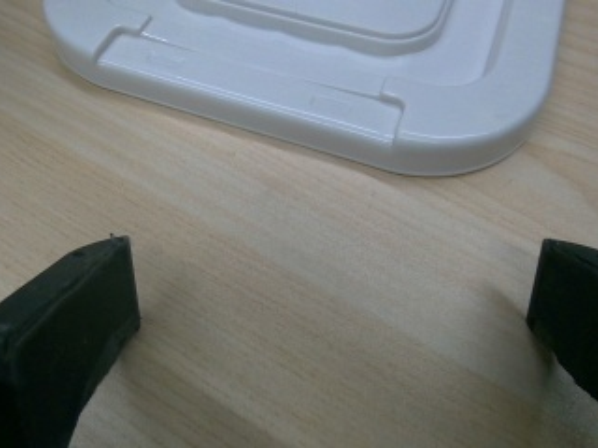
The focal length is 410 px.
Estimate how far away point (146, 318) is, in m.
0.097
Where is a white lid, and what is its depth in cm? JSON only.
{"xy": [462, 120], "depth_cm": 10.8}
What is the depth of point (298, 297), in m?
0.099
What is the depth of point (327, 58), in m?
0.129
